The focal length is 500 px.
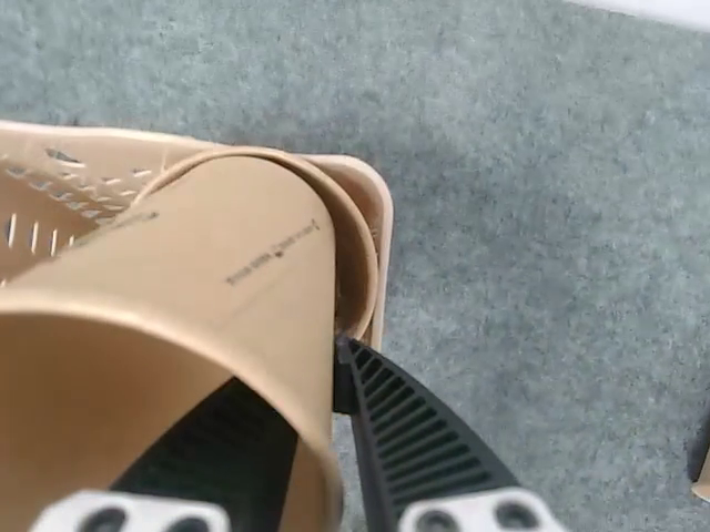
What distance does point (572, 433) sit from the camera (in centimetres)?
30.0

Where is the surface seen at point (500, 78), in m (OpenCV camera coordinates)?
(0.095, -0.115, 0.319)

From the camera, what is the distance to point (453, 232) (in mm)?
307

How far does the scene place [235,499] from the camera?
81 mm

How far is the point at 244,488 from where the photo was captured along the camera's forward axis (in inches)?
3.28

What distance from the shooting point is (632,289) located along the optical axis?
311 mm

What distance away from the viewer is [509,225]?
0.310m

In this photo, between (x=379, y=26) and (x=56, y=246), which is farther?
(x=379, y=26)

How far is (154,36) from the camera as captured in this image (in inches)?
12.16

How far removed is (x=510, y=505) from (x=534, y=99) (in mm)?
295

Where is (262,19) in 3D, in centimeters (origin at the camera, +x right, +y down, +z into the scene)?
(-5.4, -15.0, 31.4)

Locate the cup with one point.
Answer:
(190, 300)

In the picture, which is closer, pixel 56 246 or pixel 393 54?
pixel 56 246

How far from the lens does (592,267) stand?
31.1 cm

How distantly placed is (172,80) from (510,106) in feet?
0.686

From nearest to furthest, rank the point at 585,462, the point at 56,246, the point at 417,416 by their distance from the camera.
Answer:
the point at 417,416
the point at 56,246
the point at 585,462

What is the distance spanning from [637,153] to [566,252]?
0.080 meters

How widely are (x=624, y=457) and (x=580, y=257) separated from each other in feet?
0.397
